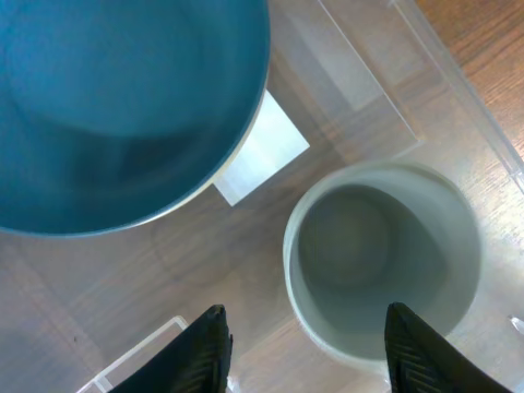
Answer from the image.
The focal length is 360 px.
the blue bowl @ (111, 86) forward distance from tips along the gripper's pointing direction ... 6.5 inches
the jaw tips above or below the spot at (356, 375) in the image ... above
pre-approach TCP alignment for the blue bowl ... left by 5.1 inches, up by 1.4 inches
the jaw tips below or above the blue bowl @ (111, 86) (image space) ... below
